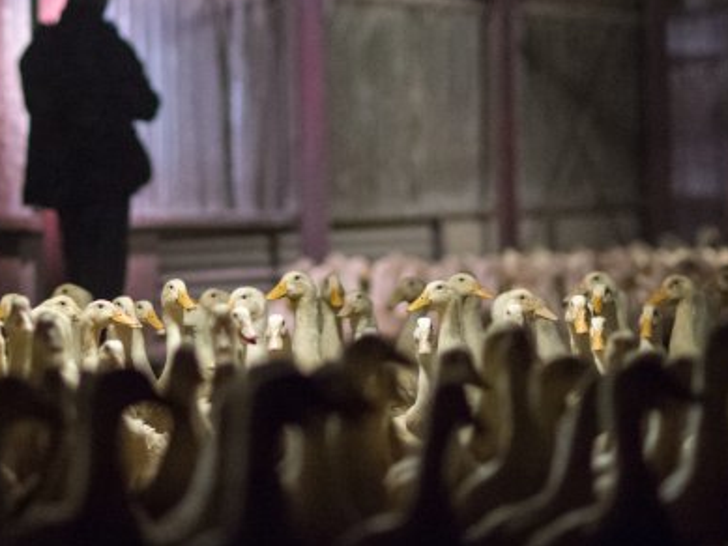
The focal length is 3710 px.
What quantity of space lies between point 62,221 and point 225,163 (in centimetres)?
833

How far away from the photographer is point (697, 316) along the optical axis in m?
15.8

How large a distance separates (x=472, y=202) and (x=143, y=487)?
24.9m

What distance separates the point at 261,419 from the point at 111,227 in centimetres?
1265

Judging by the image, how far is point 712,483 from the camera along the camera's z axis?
1112 cm

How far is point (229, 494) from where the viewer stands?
9977mm

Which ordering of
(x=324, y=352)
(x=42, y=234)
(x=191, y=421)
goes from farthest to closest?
(x=42, y=234), (x=324, y=352), (x=191, y=421)

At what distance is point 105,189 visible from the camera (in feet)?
73.3

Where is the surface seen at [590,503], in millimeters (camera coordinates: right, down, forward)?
(659, 673, 10824)

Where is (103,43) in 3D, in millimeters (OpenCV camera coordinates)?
(-1566, -1381, 22308)

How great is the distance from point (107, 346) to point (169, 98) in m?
15.0

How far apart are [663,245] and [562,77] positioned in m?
2.80

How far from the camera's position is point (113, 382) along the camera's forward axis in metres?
10.7

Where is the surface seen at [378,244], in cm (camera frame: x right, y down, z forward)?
(14, -27, 3516)

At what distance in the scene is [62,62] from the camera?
73.5 feet

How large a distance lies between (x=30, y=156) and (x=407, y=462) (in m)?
10.8

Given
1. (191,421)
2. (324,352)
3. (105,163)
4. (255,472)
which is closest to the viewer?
(255,472)

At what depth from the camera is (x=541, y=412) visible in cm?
1209

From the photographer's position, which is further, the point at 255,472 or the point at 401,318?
the point at 401,318

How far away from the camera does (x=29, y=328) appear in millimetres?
15207

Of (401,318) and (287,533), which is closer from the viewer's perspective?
(287,533)

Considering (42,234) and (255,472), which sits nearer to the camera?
(255,472)

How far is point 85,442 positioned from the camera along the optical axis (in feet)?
34.8
